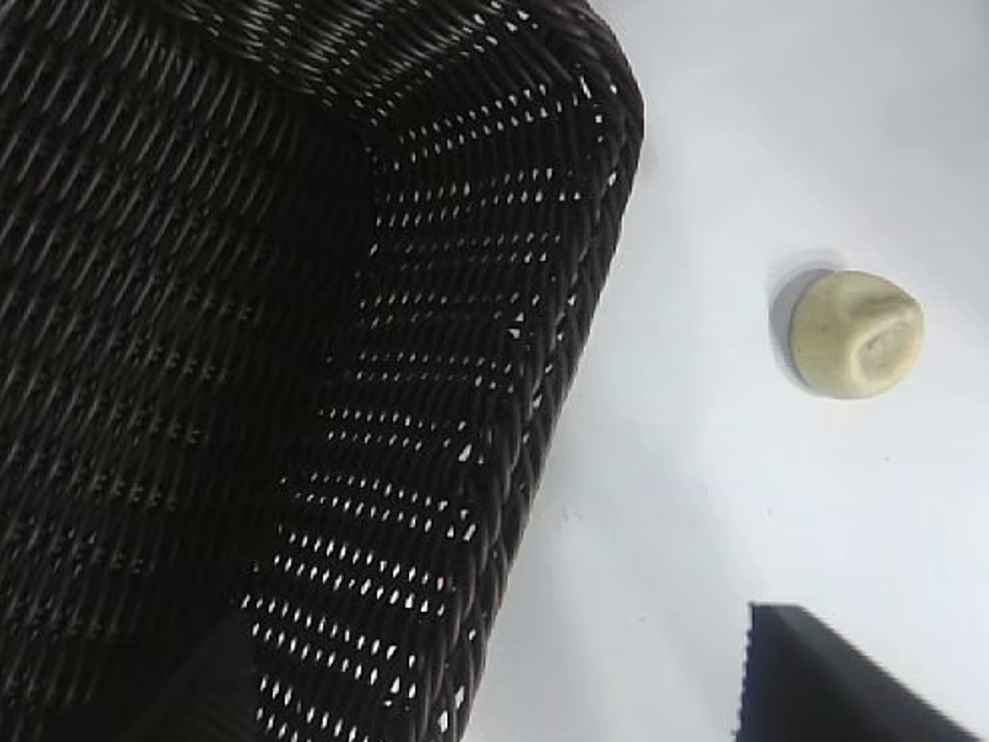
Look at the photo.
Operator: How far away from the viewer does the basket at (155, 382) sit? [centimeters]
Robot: 30.5 centimeters
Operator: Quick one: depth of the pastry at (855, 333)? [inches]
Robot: 16.5 inches
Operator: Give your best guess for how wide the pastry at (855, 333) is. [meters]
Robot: 0.054 meters
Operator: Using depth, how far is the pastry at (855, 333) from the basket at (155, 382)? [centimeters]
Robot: 27.0 centimeters
